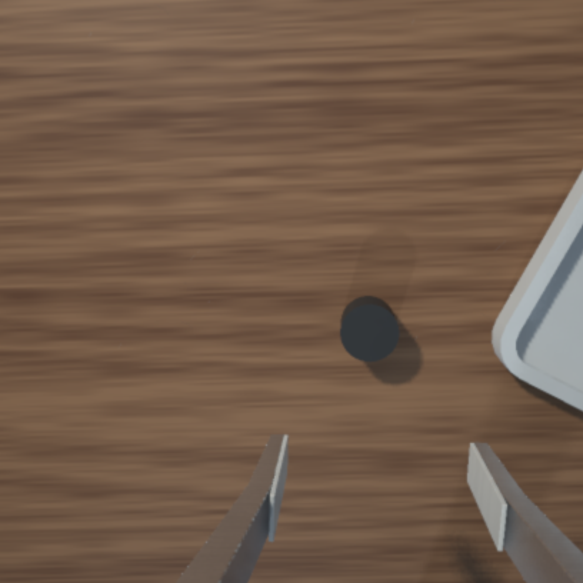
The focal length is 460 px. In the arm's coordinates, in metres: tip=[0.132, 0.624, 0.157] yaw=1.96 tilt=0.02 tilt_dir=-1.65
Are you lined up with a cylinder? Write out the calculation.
Cylinder: pixel (369, 329)
Where the gripper would land: (366, 356)
Error right in the picture ≈ 0.001 m
Error up in the picture ≈ 0.014 m
Picture right, in the arm's axes = (cos(yaw), sin(yaw)) = (cos(1.96), sin(1.96)) = (-0.379, 0.925)
Picture up, in the arm's axes = (-sin(yaw), cos(yaw)) = (-0.925, -0.379)
Move = error right × picture right + error up × picture up = 0.001 × (-0.379, 0.925) + 0.014 × (-0.925, -0.379) = (-0.013, -0.004) m
New position = tip + move = (0.132, 0.624) + (-0.013, -0.004) = (0.119, 0.620) m
Length of the move = √((-0.013)² + (-0.004)²) = 0.014 m
Lined up (within 0.02 m)? 0.014 < 0.02, so yes
